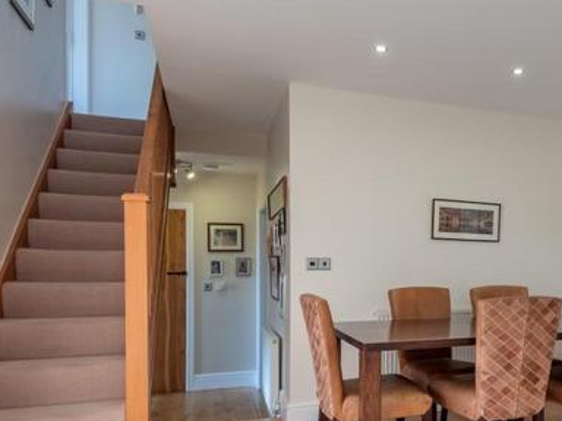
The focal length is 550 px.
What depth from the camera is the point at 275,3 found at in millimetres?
2931

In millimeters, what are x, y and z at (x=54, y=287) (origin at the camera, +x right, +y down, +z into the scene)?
(-1282, 501, 3794)

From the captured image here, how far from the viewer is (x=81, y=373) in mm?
3229

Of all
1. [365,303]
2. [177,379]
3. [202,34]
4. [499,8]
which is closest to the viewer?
[499,8]

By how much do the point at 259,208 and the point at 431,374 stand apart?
12.1ft

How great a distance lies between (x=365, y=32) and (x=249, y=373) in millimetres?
4421

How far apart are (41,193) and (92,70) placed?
225cm

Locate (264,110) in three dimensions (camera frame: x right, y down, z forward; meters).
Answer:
(-0.05, -0.80, 4.82)

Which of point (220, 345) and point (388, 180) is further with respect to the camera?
point (220, 345)

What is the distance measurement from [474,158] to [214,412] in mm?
3138

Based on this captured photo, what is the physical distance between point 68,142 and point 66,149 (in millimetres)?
263

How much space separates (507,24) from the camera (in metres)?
2.83

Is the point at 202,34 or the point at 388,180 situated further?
the point at 388,180

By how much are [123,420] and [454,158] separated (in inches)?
117

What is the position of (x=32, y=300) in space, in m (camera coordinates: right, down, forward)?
(-1.39, 0.58, 3.77)

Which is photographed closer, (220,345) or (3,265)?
(3,265)

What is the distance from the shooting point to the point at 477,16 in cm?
279

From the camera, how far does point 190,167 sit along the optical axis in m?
6.53

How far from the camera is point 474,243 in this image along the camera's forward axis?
427cm

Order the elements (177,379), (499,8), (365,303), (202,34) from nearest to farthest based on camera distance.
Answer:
(499,8) → (202,34) → (365,303) → (177,379)

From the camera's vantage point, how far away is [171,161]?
5.23m

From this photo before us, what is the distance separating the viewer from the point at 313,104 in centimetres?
418

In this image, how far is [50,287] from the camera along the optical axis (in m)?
3.79
